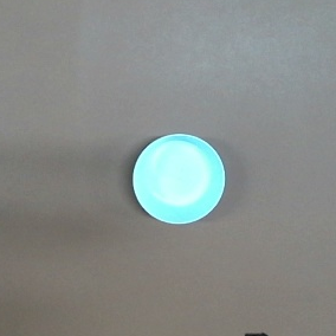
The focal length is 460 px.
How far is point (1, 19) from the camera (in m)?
0.612
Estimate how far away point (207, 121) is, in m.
0.626
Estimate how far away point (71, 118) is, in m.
0.633
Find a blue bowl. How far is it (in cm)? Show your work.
Pixel: (179, 180)
Opposite edges: (132, 179), (225, 179)
Size in the image = 225 - 132 = 93 px
True size ~ 12.5 cm
Depth = focal length * true size / size in the image = 460 * 12.5 / 93 = 61.8 cm
